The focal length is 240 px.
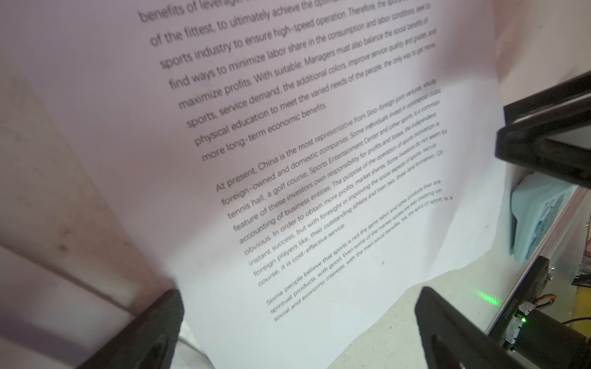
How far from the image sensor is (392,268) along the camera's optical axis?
17.3cm

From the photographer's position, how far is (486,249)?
0.252 m

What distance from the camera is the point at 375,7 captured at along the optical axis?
0.106 m

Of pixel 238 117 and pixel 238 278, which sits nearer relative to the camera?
pixel 238 117

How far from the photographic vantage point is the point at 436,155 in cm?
16.1

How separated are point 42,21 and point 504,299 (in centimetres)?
47.9

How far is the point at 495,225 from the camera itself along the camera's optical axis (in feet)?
0.809

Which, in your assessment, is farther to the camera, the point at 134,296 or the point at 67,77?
the point at 134,296

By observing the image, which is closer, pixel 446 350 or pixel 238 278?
pixel 446 350

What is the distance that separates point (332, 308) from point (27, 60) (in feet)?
0.545

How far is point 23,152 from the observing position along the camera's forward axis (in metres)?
0.066

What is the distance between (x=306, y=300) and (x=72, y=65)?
0.138 meters

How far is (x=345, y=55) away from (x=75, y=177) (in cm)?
11.1

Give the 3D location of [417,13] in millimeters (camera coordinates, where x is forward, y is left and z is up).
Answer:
(120, -64, 84)

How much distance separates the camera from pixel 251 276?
0.377 ft

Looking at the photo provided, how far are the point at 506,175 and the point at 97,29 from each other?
30.8cm

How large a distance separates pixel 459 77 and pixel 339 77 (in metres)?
0.098

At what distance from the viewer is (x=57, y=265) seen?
0.252ft

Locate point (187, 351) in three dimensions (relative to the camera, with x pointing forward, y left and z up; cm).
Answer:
(10.8, 4.8, -6.9)

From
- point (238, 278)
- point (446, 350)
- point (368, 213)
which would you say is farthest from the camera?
point (368, 213)

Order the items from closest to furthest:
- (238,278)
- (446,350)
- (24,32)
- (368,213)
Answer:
1. (24,32)
2. (446,350)
3. (238,278)
4. (368,213)

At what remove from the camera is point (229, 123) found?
0.296 ft

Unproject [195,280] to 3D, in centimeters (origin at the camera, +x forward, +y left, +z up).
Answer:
(10.1, 4.2, -3.8)
